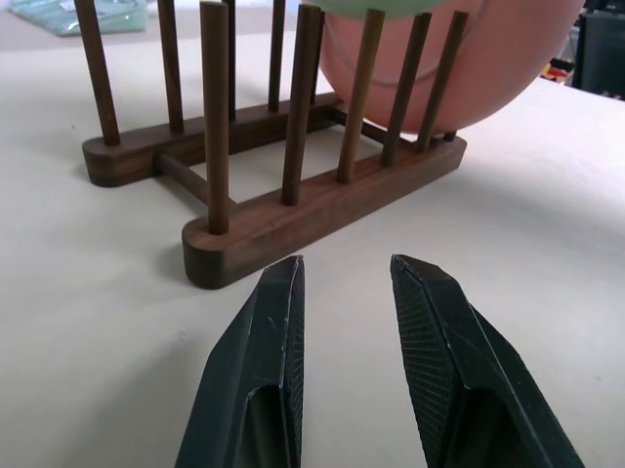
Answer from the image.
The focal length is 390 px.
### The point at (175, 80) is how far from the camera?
20.8 centimetres

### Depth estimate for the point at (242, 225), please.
15.7 centimetres

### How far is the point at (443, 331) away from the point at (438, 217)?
16.2 centimetres

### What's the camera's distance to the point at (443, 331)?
6.6 centimetres

